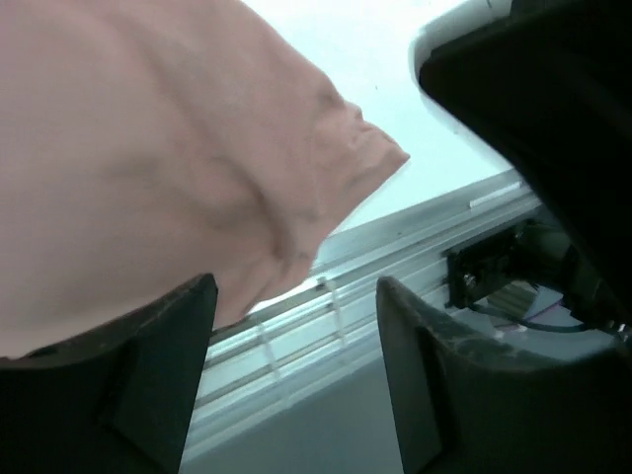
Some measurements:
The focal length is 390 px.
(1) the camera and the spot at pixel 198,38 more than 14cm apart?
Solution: Yes
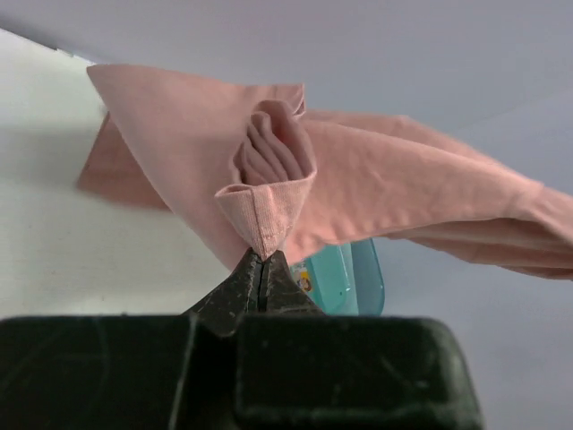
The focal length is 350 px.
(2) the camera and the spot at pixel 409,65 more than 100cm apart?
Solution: No
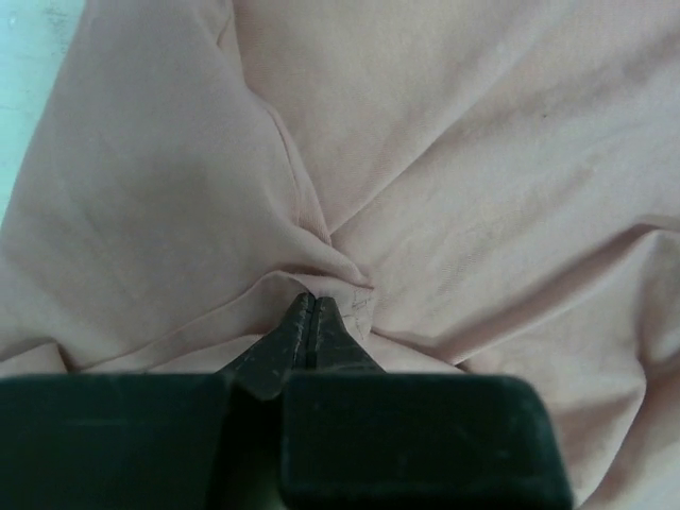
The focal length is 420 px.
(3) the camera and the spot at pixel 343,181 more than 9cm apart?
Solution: Yes
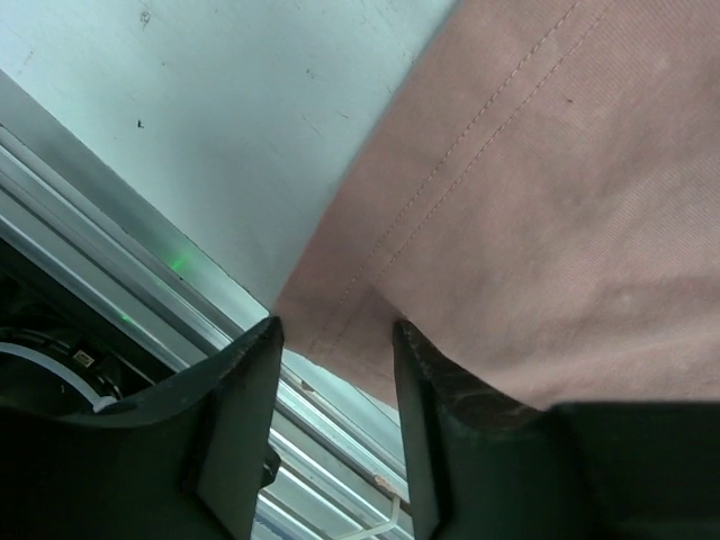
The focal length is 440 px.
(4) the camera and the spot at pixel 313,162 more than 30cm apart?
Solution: No
